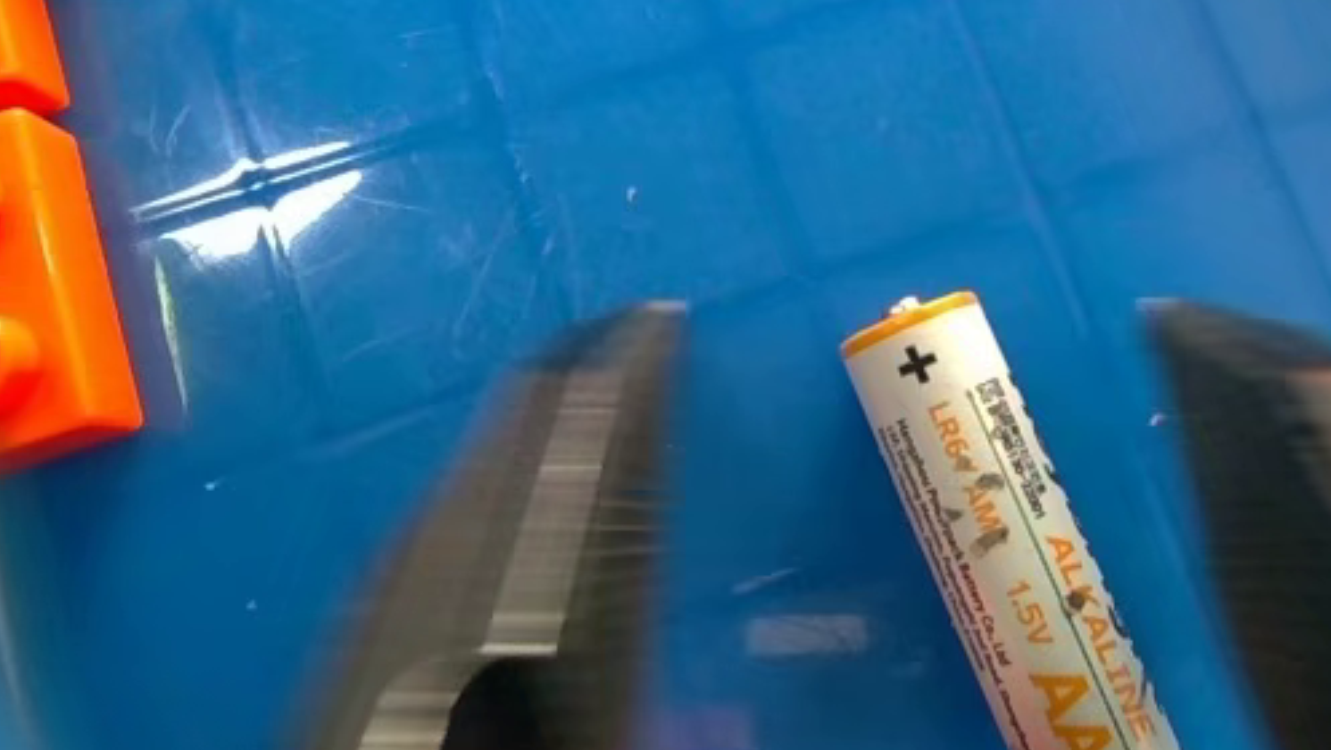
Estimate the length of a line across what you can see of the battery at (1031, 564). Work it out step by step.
Physical size ≈ 1.4 cm
Endpoints: (947, 602), (1084, 542)
Size in pixels = √((1084 - 947)² + (602 - 542)²) = 150 px
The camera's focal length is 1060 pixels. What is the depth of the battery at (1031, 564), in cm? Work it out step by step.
Depth = focal length × physical size / size in pixels = 1060 × 1.4 / 150 = 9.9 cm
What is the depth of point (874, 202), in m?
0.123
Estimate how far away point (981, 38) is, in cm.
12.7
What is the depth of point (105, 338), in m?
0.110
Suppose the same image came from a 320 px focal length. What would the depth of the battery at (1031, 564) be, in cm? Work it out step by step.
Depth = focal length × physical size / size in pixels = 320 × 1.4 / 150 = 3.0 cm
